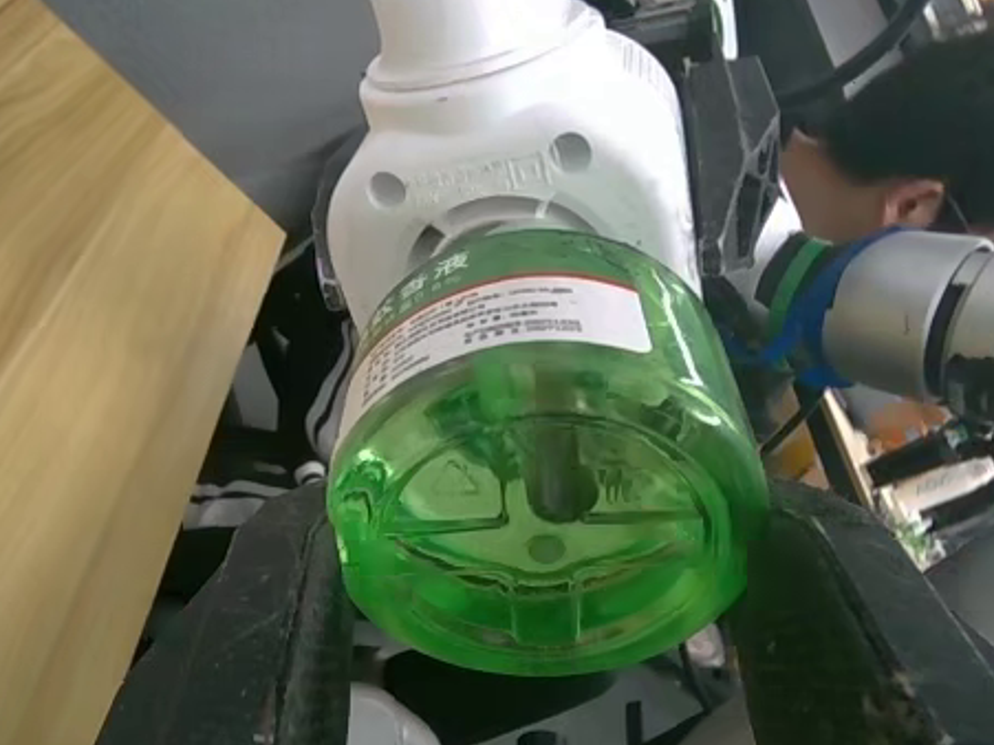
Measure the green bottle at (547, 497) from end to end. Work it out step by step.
Real size ≈ 4.9 cm
Edges: (490, 237), (585, 670)
Size in pixels = √((585 - 490)² + (670 - 237)²) = 443 px
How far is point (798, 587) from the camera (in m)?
0.076
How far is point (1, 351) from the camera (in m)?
0.382
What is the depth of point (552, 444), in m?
0.081
